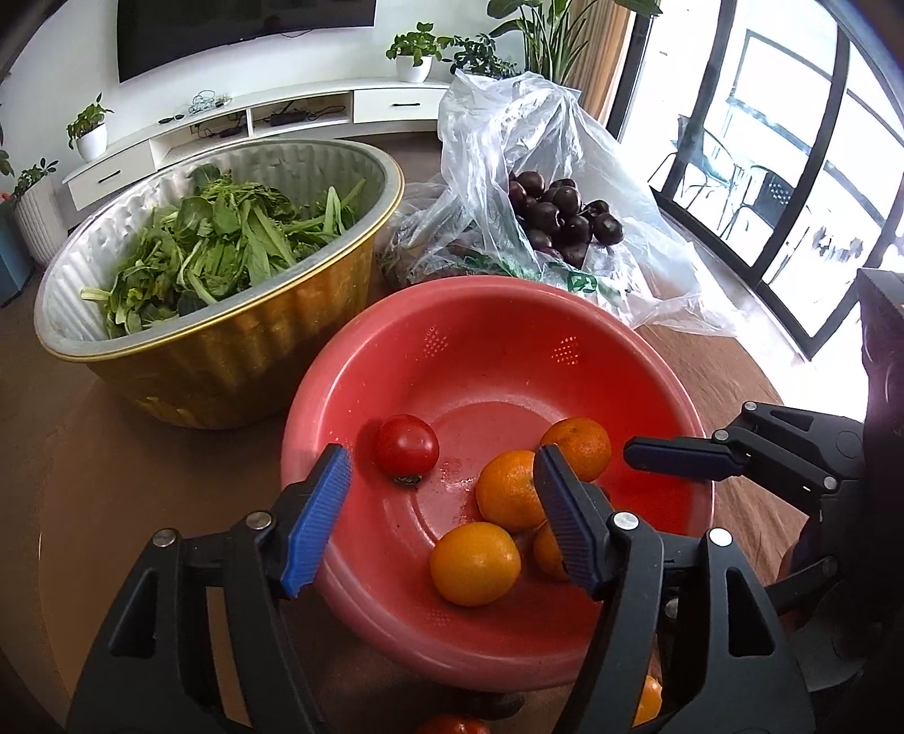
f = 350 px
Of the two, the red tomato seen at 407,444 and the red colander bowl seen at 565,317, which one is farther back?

I'd go with the red colander bowl.

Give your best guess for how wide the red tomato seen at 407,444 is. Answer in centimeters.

Best guess: 3.3 centimeters.

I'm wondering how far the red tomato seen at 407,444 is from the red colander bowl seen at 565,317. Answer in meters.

I'd say 0.112 meters.

